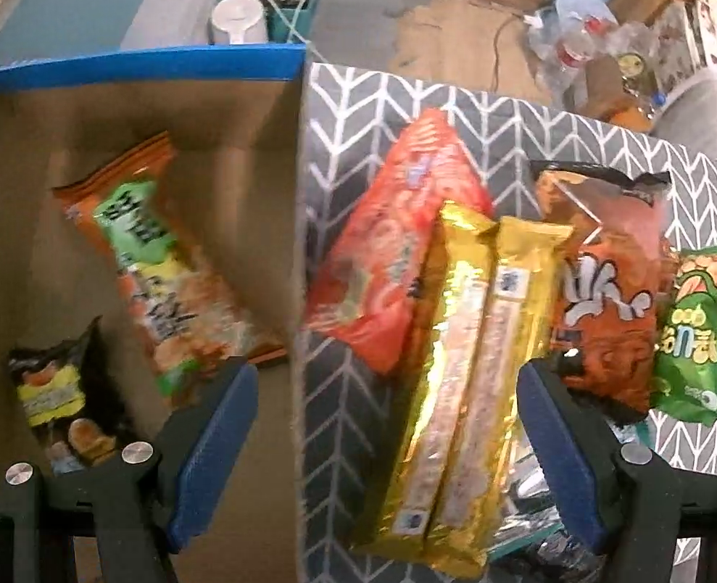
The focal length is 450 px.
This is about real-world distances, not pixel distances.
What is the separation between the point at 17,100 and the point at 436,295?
0.973ft

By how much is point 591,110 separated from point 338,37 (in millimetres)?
735

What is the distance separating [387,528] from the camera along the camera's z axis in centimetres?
22.6

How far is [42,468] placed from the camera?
0.24m

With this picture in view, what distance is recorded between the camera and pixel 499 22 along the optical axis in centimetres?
116.0

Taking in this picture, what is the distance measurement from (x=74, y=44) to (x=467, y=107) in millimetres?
564

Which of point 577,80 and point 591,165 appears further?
point 577,80

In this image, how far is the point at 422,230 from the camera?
25.4cm

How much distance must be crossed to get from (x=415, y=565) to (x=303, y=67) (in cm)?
30.2

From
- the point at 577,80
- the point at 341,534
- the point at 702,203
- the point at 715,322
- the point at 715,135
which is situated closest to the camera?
the point at 715,322

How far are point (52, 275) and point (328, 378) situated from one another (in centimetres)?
21.0

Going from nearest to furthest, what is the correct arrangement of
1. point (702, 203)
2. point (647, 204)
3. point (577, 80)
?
point (647, 204), point (702, 203), point (577, 80)

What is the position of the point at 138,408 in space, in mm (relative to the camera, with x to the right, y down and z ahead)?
(-141, 78, 256)

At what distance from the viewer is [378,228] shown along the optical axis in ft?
0.77

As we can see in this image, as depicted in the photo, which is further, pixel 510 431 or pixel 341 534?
pixel 341 534

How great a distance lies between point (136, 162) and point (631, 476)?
0.28 m

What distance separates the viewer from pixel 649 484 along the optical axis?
6.3 cm

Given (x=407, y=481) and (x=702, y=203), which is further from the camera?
(x=702, y=203)

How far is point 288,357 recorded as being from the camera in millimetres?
269

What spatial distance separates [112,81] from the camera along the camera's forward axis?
0.668ft

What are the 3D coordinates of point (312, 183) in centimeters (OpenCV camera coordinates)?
(-3.1, -7.2, 29.0)

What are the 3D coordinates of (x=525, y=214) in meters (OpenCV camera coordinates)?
(0.118, -0.053, 0.297)

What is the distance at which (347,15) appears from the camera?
3.682 ft
